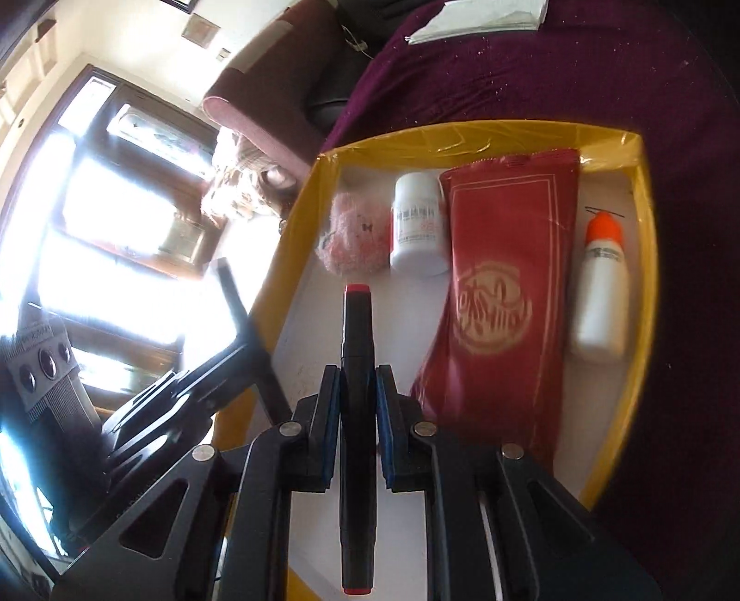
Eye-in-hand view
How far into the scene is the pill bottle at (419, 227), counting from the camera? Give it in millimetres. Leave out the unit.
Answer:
143
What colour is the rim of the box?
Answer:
The rim of the box is yellow.
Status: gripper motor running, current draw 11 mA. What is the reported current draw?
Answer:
11 mA
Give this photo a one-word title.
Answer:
Grasping
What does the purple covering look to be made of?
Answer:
Fabric
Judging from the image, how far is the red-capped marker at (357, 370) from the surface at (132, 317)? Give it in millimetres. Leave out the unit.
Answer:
3058
